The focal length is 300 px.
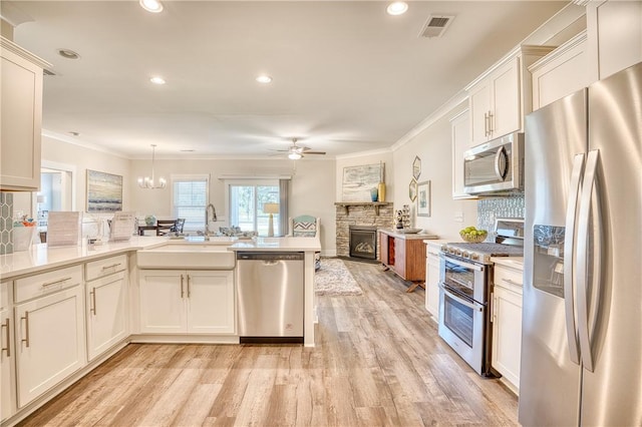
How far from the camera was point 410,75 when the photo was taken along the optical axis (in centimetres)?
312

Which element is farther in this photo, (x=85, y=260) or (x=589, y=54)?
(x=85, y=260)

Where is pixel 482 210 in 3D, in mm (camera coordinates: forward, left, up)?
(3273, -1770, 28)

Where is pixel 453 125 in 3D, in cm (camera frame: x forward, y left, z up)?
(361, -161, 106)

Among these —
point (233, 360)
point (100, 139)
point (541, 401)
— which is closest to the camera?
point (541, 401)

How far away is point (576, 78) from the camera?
6.07 ft

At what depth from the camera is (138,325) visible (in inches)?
108

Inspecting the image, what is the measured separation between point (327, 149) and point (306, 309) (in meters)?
4.83

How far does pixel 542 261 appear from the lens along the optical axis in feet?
4.95

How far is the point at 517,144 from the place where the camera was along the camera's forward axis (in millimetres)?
2156

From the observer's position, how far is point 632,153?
3.52 feet

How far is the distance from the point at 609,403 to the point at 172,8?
3191 mm

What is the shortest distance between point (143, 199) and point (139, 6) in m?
6.86

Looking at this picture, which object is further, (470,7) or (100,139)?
(100,139)

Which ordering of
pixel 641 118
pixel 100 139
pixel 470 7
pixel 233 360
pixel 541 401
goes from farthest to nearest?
pixel 100 139 → pixel 233 360 → pixel 470 7 → pixel 541 401 → pixel 641 118

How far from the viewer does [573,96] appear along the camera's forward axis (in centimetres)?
132

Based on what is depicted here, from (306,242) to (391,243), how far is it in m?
2.93

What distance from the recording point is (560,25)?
2188 mm

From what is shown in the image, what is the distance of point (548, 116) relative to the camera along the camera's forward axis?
4.84 ft

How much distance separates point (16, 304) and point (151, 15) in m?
2.07

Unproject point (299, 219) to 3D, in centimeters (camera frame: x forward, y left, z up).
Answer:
(713, 52, -13)

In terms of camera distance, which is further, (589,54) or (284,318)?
(284,318)

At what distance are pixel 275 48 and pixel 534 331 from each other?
274cm
